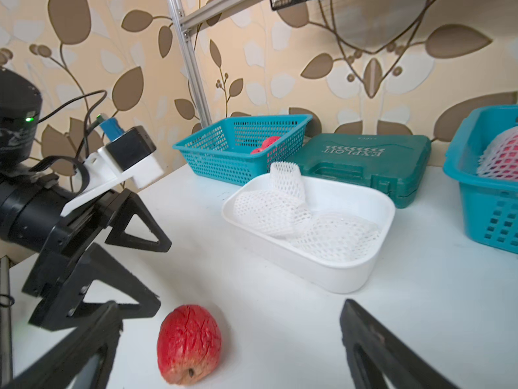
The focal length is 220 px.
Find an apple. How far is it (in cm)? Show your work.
Location: (189, 345)
Endpoints: (157, 345), (221, 345)
Size in pixels = 221 - 157 = 64 px
Real size: about 6.8 cm
Distance from the camera = focal length * real size / size in pixels = 220 * 6.8 / 64 = 23.4 cm
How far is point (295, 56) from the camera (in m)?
0.576
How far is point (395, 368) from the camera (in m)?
0.067
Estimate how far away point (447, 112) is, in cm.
42.8
